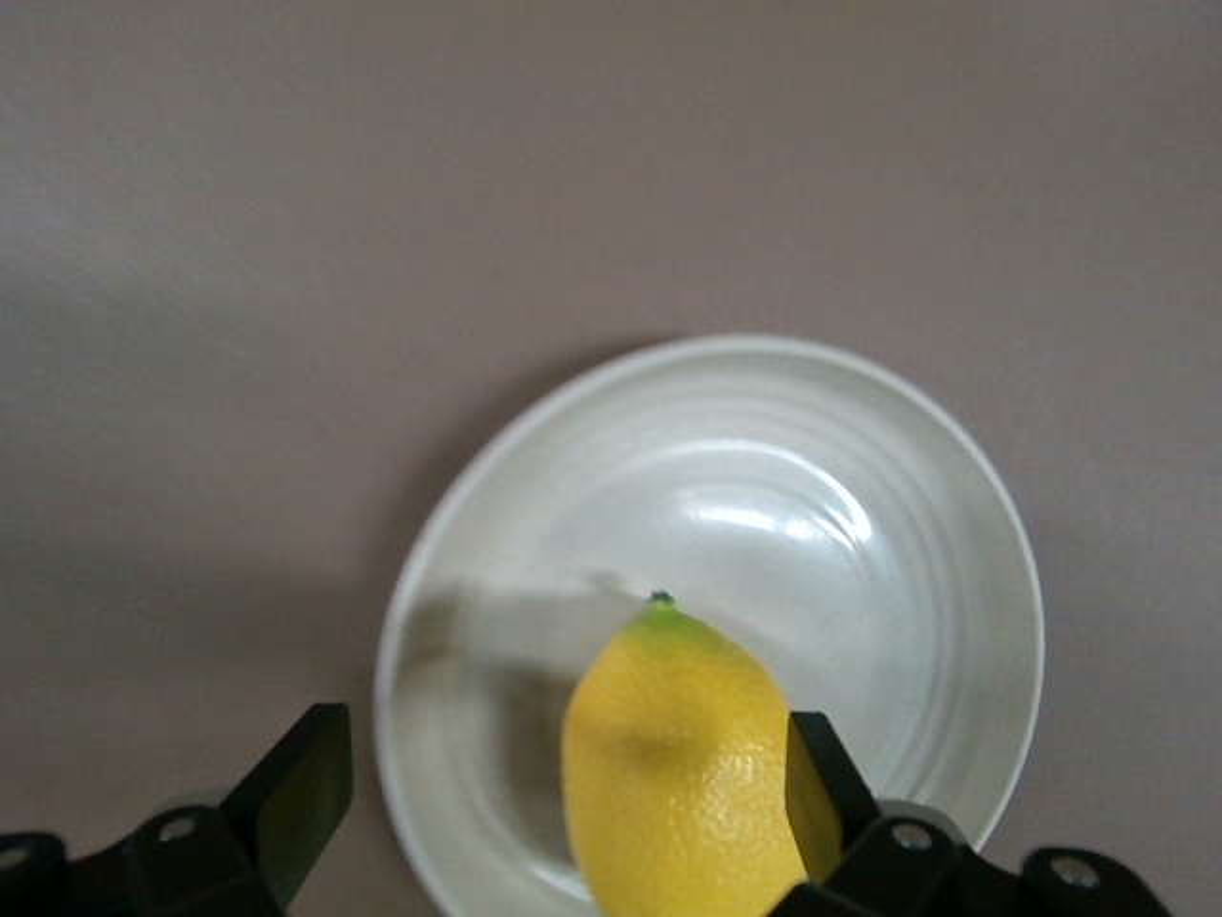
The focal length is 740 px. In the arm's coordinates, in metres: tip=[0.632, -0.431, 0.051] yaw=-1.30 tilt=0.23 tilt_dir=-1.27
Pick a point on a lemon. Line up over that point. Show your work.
Lemon: pixel (688, 784)
Where the gripper would land: (557, 710)
Error right in the image ≈ 0.025 m
Error up in the image ≈ -0.008 m
Image right, in the arm's axes = (cos(yaw), sin(yaw)) = (cos(-1.30), sin(-1.30)) = (0.267, -0.964)
Image up, in the arm's axes = (-sin(yaw), cos(yaw)) = (0.964, 0.267)
Move = error right · image right + error up · image up = 0.025 · (0.267, -0.964) + (-0.008) · (0.964, 0.267) = (-0.001, -0.026) m
Goal = tip + move = (0.632, -0.431) + (-0.001, -0.026) = (0.631, -0.457) m
Length of the move = √((-0.001)² + (-0.026)²) = 0.026 m
Lined up to begin with (within 0.02 m)? 0.026 ≥ 0.02, so no
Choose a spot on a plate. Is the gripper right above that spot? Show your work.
Plate: pixel (802, 497)
Where the gripper would land: (557, 710)
Error right in the image ≈ 0.080 m
Error up in the image ≈ 0.046 m
Image right, in the arm's axes = (cos(yaw), sin(yaw)) = (cos(-1.30), sin(-1.30)) = (0.267, -0.964)
Image up, in the arm's axes = (-sin(yaw), cos(yaw)) = (0.964, 0.267)
Move = error right · image right + error up · image up = 0.080 · (0.267, -0.964) + 0.046 · (0.964, 0.267) = (0.066, -0.065) m
Goal = tip + move = (0.632, -0.431) + (0.066, -0.065) = (0.698, -0.496) m
Length of the move = √(0.066² + (-0.065)²) = 0.093 m
Lined up (within 0.02 m)? 0.093 ≥ 0.02, so no
